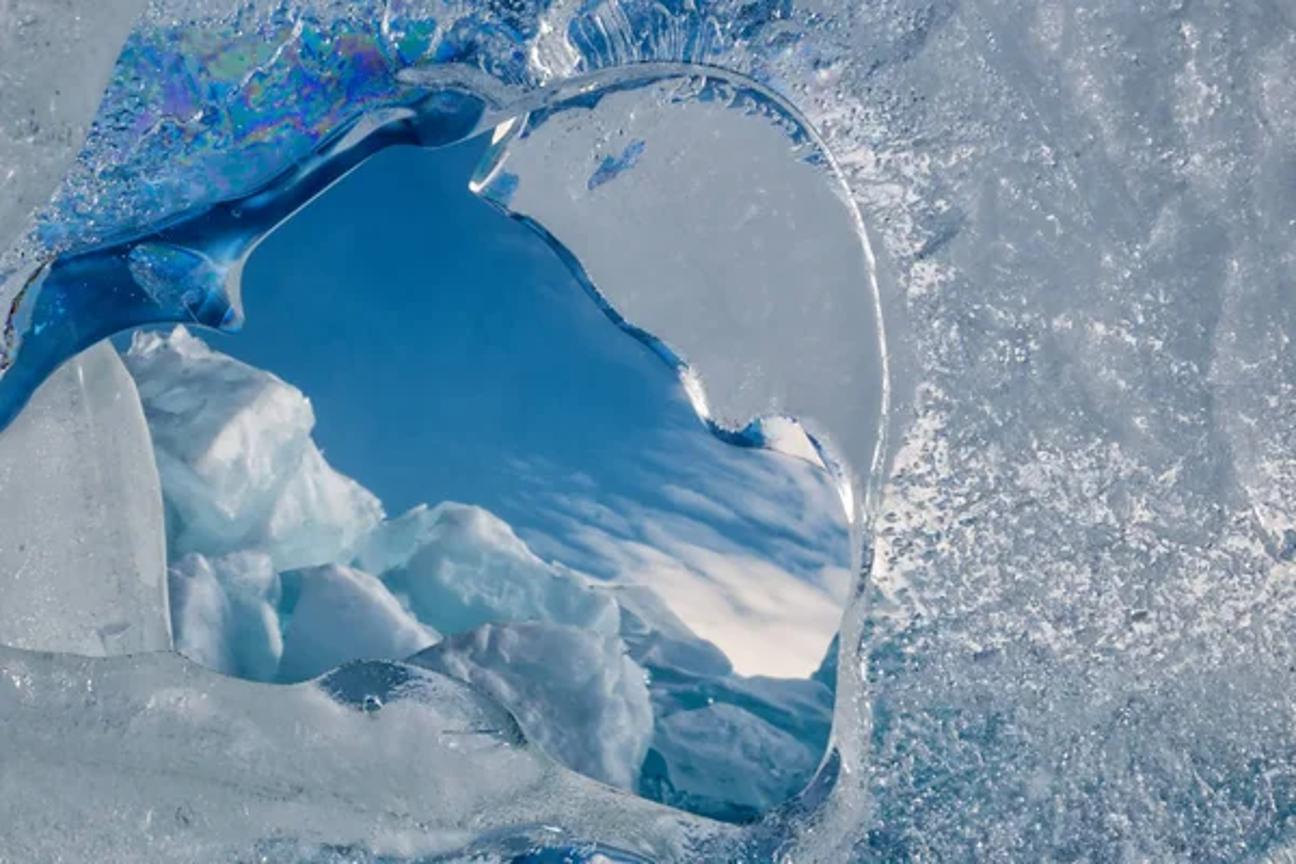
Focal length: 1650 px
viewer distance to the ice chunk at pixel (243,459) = 3.52 m
